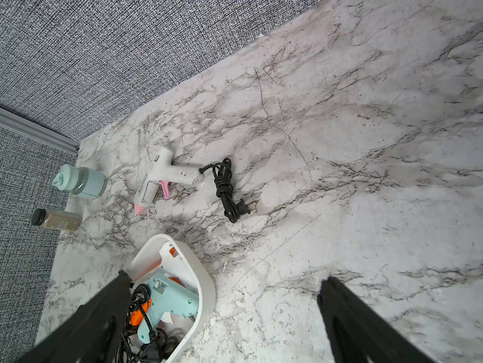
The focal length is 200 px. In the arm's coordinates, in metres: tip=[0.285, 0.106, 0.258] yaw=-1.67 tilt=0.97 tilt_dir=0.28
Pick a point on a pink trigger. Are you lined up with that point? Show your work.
Pink trigger: at (164, 183)
Going straight down, the gripper lands at: (305, 279)
Gap right in the picture ≈ -0.273 m
Gap up in the picture ≈ 0.177 m
Picture right, in the arm's axes = (cos(yaw), sin(yaw)) = (cos(-1.67), sin(-1.67)) = (-0.099, -0.995)
Picture up, in the arm's axes = (-sin(yaw), cos(yaw)) = (0.995, -0.099)
Move = gap right × picture right + gap up × picture up = -0.273 × (-0.099, -0.995) + 0.177 × (0.995, -0.099) = (0.203, 0.254) m
Target = tip + move = (0.285, 0.106) + (0.203, 0.254) = (0.488, 0.360) m
Length of the move = √(0.203² + 0.254²) = 0.325 m
Lined up (within 0.02 m)? 0.325 ≥ 0.02, so no
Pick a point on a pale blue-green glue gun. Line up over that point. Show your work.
Pale blue-green glue gun: at (174, 299)
Going straight down, the gripper lands at: (305, 279)
Gap right in the picture ≈ -0.205 m
Gap up in the picture ≈ -0.031 m
Picture right, in the arm's axes = (cos(yaw), sin(yaw)) = (cos(-1.67), sin(-1.67)) = (-0.099, -0.995)
Picture up, in the arm's axes = (-sin(yaw), cos(yaw)) = (0.995, -0.099)
Move = gap right × picture right + gap up × picture up = -0.205 × (-0.099, -0.995) + (-0.031) × (0.995, -0.099) = (-0.011, 0.207) m
Target = tip + move = (0.285, 0.106) + (-0.011, 0.207) = (0.274, 0.313) m
Length of the move = √((-0.011)² + 0.207²) = 0.207 m
Already lined up (within 0.02 m)? 0.207 ≥ 0.02, so no
